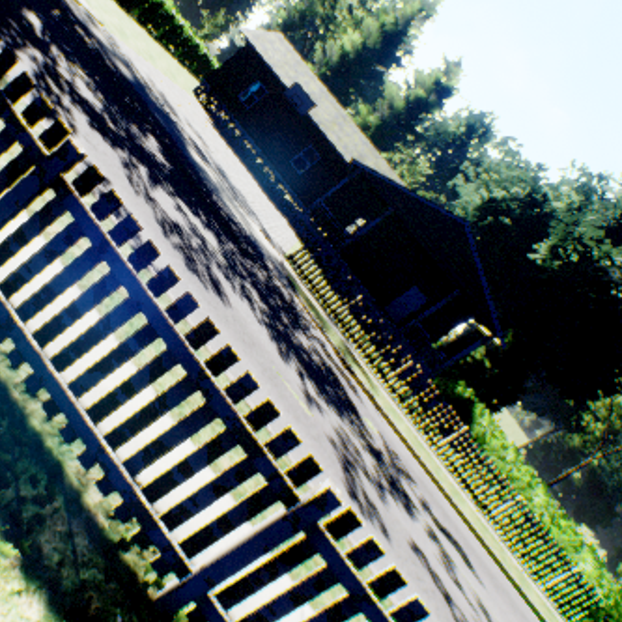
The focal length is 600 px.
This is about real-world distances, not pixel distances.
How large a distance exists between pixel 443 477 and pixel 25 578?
16.1 m

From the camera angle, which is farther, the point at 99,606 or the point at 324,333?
the point at 324,333

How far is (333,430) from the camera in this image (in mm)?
10603

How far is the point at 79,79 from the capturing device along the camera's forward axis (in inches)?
411

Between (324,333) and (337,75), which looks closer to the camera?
(324,333)

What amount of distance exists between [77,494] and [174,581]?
0.79 metres

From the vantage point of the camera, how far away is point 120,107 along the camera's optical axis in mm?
12176

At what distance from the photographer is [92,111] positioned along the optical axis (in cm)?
979

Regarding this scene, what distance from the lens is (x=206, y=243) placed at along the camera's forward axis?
1107cm

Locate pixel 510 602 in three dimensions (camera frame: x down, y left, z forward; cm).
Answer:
(611, -407, 1505)

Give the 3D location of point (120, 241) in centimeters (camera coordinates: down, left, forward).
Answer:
(-42, 116, 347)

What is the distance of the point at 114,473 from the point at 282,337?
812 cm

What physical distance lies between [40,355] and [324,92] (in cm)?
3732

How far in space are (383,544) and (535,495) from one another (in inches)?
794

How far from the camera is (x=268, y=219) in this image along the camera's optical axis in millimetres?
23670

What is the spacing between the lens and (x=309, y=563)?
597 centimetres

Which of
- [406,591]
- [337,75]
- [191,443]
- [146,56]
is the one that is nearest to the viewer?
[191,443]

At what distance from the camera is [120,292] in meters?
5.79

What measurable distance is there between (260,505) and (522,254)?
4622 centimetres

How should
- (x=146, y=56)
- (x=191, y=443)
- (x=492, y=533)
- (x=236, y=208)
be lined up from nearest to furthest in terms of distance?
(x=191, y=443), (x=236, y=208), (x=492, y=533), (x=146, y=56)

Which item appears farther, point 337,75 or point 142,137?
point 337,75

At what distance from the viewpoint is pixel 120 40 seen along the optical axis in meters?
20.2

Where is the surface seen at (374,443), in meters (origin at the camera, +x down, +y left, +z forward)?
(2.57, -1.14, 13.01)
